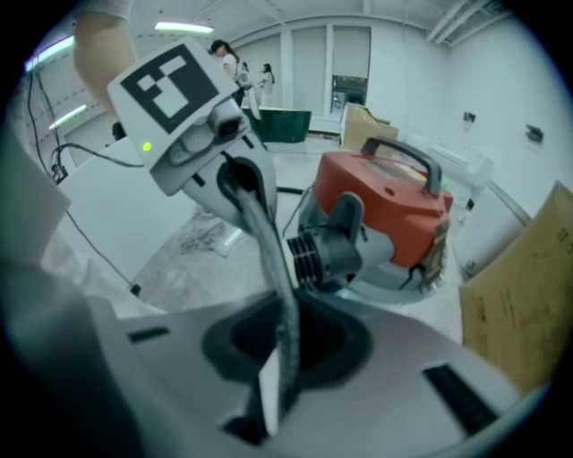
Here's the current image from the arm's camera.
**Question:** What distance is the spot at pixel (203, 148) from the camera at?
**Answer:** about 9.2 cm

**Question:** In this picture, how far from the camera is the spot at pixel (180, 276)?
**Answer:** about 49.0 cm

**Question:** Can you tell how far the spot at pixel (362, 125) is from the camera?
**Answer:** about 149.4 cm

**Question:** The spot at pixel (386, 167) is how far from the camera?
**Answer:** about 16.5 cm

